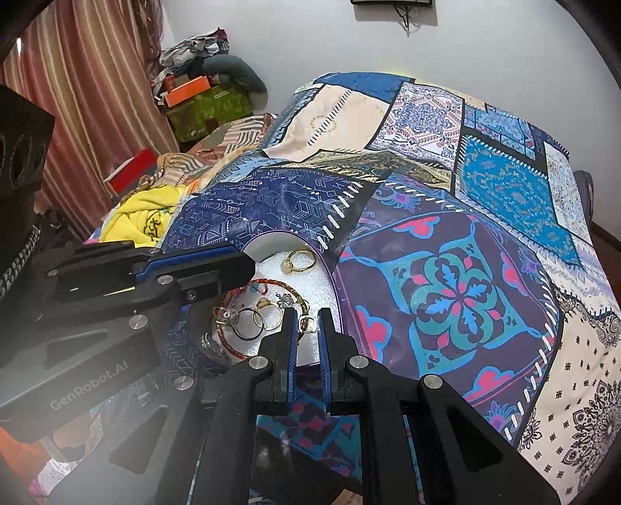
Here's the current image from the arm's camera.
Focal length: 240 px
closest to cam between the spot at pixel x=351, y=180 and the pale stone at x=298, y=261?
the pale stone at x=298, y=261
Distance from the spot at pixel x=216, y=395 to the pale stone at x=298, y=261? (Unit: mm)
about 112 millimeters
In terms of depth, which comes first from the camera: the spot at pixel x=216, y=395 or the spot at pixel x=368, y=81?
the spot at pixel x=216, y=395
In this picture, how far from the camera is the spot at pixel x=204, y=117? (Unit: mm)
about 1200 millimeters
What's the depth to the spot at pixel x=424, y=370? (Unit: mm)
about 125 millimeters
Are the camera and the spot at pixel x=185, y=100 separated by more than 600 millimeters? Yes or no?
yes
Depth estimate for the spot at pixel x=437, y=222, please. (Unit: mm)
about 170 millimeters
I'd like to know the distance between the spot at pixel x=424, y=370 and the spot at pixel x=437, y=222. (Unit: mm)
about 113 millimeters
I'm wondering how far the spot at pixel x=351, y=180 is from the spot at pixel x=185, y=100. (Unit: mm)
about 1466 millimeters
